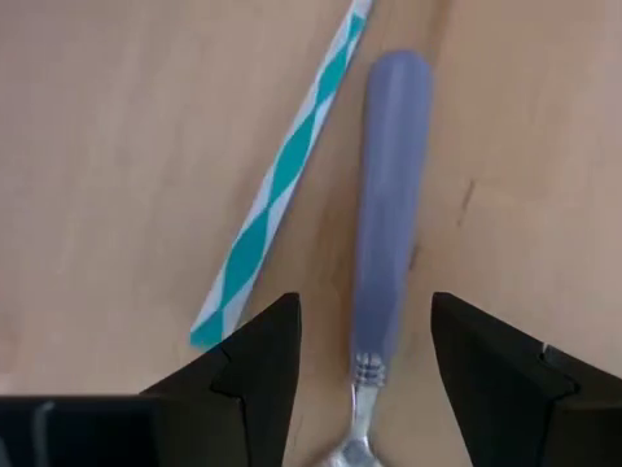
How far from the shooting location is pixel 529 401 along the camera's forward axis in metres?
0.063

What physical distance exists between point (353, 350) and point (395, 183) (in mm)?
49

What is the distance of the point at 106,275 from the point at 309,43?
0.089 meters

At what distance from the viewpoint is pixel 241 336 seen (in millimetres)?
78

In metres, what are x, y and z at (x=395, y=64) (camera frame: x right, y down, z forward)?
(0.023, -0.046, 0.114)

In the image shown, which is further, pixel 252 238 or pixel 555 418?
pixel 252 238

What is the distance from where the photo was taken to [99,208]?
12.3 centimetres

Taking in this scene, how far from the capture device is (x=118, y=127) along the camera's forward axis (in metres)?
0.122

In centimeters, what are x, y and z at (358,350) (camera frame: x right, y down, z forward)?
(1.4, 3.3, 11.8)

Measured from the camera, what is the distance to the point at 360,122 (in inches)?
4.82

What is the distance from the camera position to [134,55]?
12.2 centimetres

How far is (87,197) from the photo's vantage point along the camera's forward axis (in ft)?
0.405

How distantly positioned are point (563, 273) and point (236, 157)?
105 mm

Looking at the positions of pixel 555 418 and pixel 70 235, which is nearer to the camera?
pixel 555 418

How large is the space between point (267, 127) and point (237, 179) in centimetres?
1.7

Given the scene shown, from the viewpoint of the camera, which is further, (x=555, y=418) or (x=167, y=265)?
(x=167, y=265)

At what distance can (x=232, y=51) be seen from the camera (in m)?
0.122

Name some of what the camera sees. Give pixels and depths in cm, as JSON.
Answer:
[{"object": "teal-and-white striped straw", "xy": [277, 182], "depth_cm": 12.1}]
